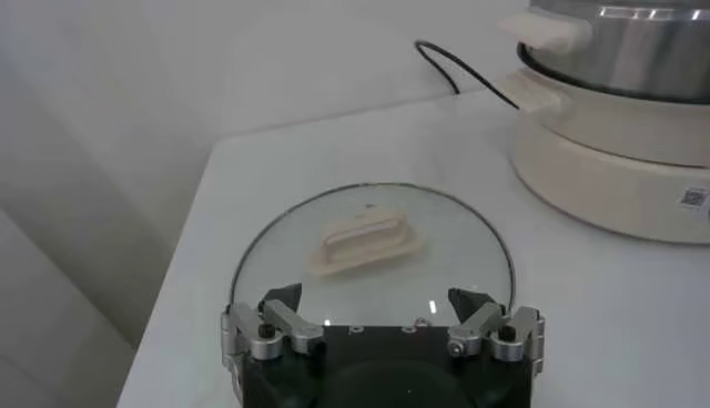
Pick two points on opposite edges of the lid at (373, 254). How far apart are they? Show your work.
True span ≈ 28.2 cm
Edges: (244, 254), (508, 254)
Apparent span = 508 - 244 = 264 px
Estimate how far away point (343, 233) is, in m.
0.35
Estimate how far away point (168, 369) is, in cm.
31.9
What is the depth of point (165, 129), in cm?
63.4
